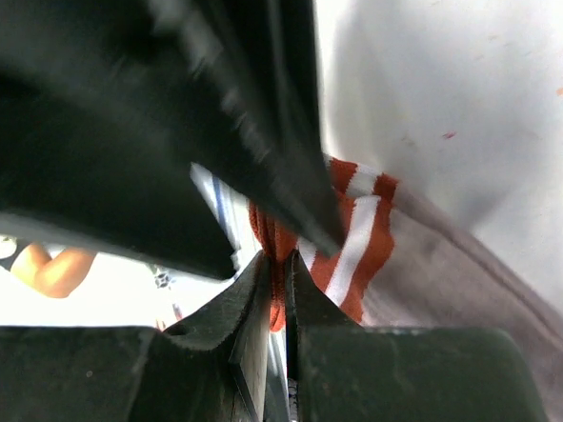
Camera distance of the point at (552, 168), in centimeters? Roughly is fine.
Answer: 8 centimeters
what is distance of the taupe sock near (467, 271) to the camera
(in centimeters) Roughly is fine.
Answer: 11 centimeters
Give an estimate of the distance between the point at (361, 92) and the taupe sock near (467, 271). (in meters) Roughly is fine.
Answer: 0.07 meters
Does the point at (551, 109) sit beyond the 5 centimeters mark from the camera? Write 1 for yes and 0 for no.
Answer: 1
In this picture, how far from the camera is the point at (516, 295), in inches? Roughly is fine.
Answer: 4 inches
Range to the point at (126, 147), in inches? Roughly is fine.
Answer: 4 inches
